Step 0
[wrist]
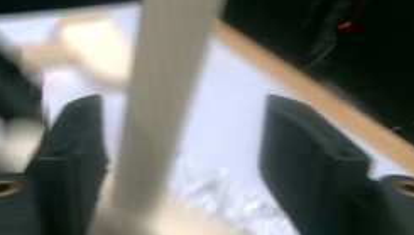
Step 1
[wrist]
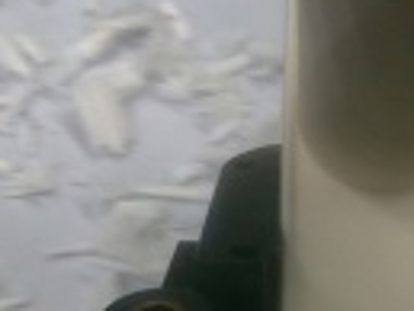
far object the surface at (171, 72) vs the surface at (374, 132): The surface at (171, 72).
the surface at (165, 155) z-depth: 26.6 centimetres.
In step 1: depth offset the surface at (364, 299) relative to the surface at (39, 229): -16.2 centimetres.
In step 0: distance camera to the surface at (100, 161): 8.6 centimetres.
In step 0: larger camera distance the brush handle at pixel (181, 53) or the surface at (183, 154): The surface at (183, 154).
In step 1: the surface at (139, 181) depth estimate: 25.8 centimetres.
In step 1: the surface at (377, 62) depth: 8.0 centimetres.
